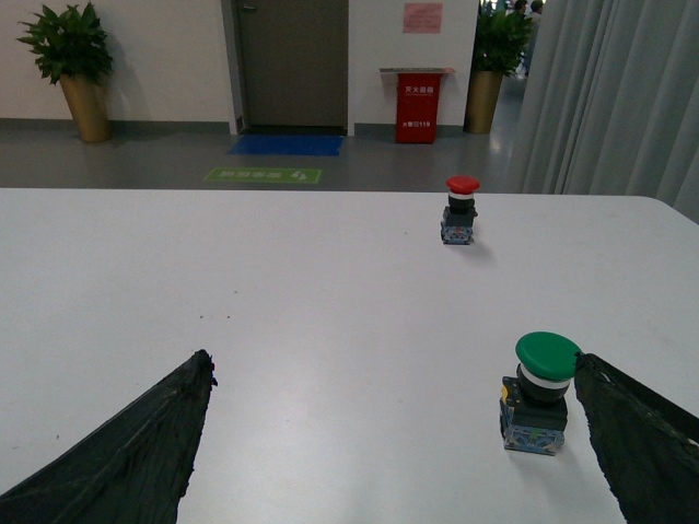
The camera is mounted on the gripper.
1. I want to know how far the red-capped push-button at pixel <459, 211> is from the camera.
Maybe 19.6 in.
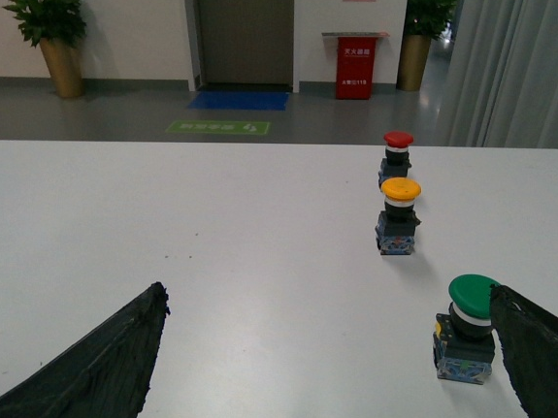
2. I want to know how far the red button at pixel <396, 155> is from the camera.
Maybe 19.2 in.
